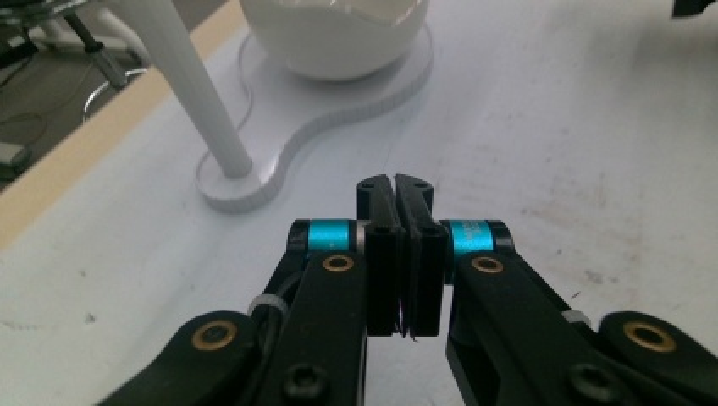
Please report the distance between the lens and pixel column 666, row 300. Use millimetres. about 191 millimetres
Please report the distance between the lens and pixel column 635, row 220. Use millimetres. about 218 millimetres
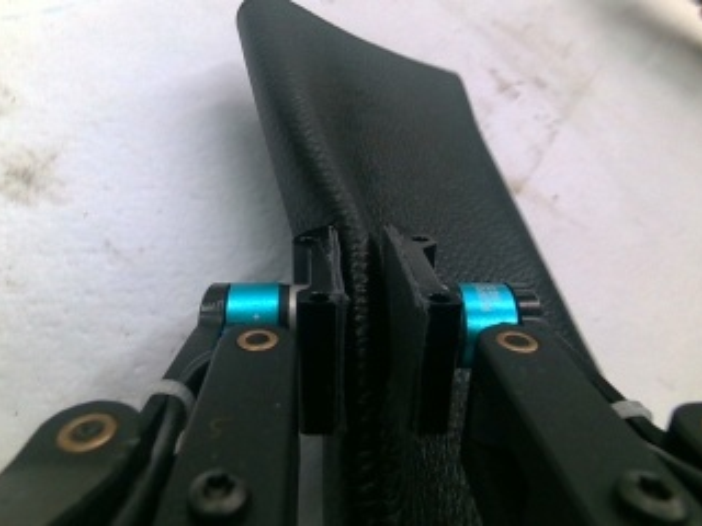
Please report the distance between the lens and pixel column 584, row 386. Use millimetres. about 65 millimetres
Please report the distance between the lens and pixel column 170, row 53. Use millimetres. about 163 millimetres
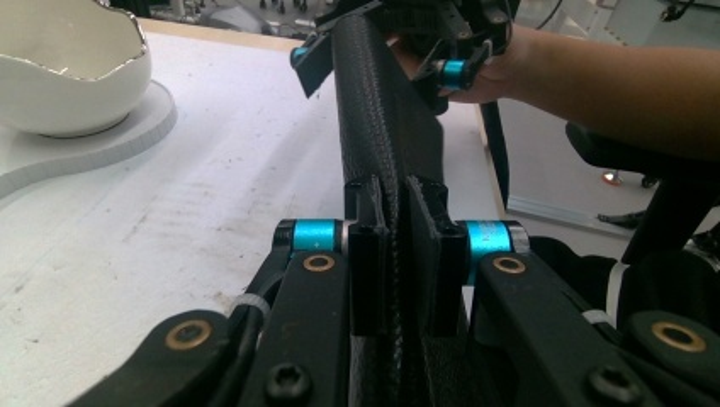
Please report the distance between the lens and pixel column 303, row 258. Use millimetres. about 77 millimetres
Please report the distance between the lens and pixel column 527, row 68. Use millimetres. about 313 millimetres
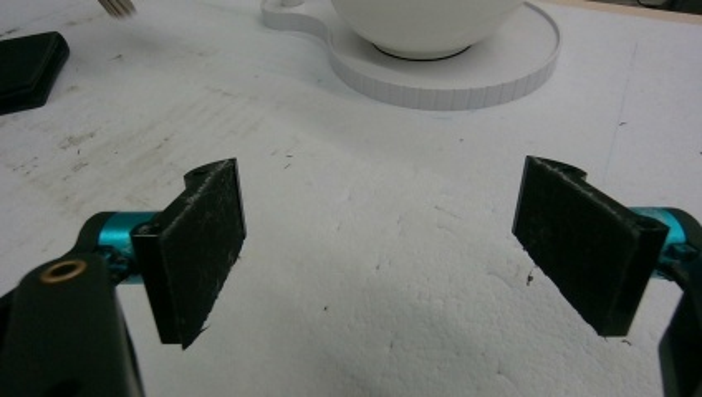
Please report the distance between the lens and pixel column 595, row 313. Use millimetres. about 76 millimetres
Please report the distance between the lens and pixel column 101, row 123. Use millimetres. about 242 millimetres
